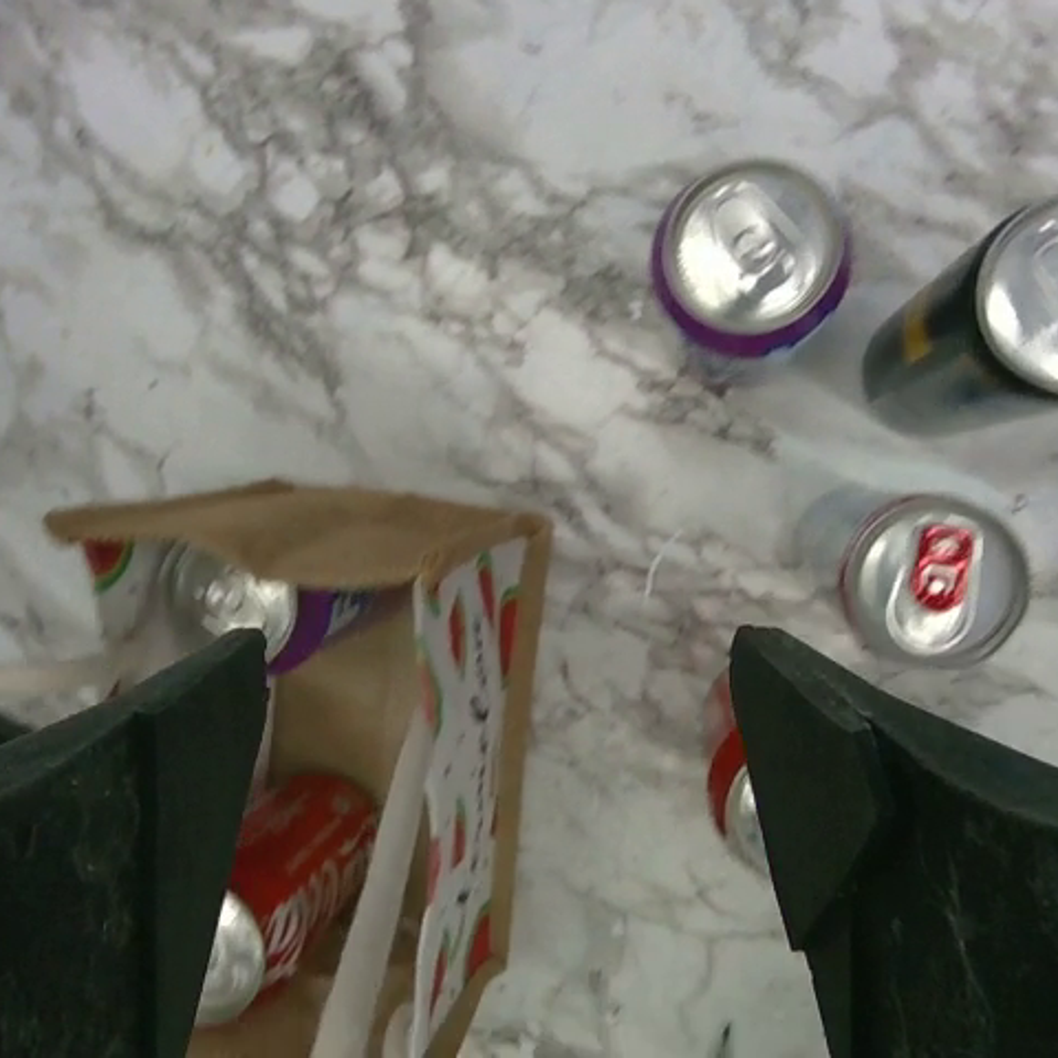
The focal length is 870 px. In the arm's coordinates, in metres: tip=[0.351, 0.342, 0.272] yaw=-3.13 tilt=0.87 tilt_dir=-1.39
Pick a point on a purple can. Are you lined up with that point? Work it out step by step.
Purple can: pixel (752, 236)
Where the gripper would land if lowered vertically: (619, 559)
Gap right in the image ≈ 0.050 m
Gap up in the image ≈ 0.107 m
Image right, in the arm's axes = (cos(yaw), sin(yaw)) = (cos(-3.13), sin(-3.13)) = (-1.000, -0.012)
Image up, in the arm's axes = (-sin(yaw), cos(yaw)) = (0.012, -1.000)
Move = gap right * image right + gap up * image up = 0.050 * (-1.000, -0.012) + 0.107 * (0.012, -1.000) = (-0.049, -0.108) m
New position = tip + move = (0.351, 0.342) + (-0.049, -0.108) = (0.302, 0.234) m
Length of the move = sqrt((-0.049)^2 + (-0.108)^2) = 0.119 m
Lined up (within 0.02 m)? 0.119 >= 0.02, so no
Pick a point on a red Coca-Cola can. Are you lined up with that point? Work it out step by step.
Red Coca-Cola can: pixel (307, 832)
Where the gripper would land if lowered vertically: (619, 559)
Gap right in the image ≈ -0.128 m
Gap up in the image ≈ -0.114 m
Image right, in the arm's axes = (cos(yaw), sin(yaw)) = (cos(-3.13), sin(-3.13)) = (-1.000, -0.012)
Image up, in the arm's axes = (-sin(yaw), cos(yaw)) = (0.012, -1.000)
Move = gap right * image right + gap up * image up = -0.128 * (-1.000, -0.012) + (-0.114) * (0.012, -1.000) = (0.127, 0.116) m
New position = tip + move = (0.351, 0.342) + (0.127, 0.116) = (0.478, 0.458) m
Length of the move = sqrt(0.127^2 + 0.116^2) = 0.172 m
Lined up (within 0.02 m)? 0.172 >= 0.02, so no
